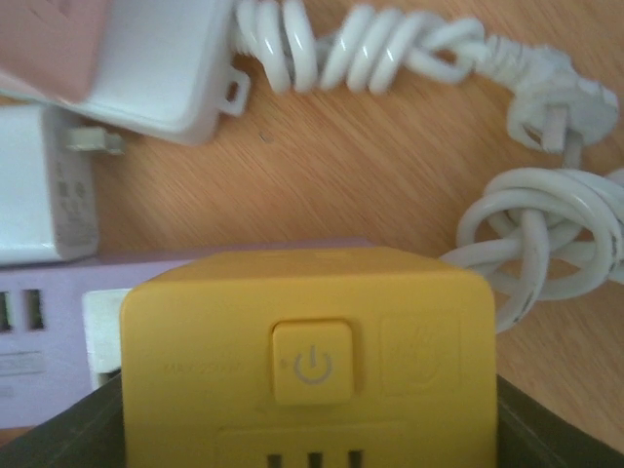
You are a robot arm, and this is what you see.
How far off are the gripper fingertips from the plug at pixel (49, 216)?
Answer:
Estimated at 9.0 cm.
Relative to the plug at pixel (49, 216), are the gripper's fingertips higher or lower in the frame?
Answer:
The gripper's fingertips are lower in the frame.
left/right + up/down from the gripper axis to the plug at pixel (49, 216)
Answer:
Go 8.0 cm to the left and 2.6 cm up.
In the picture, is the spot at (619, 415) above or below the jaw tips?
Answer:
In the picture, the spot at (619, 415) is below the jaw tips.
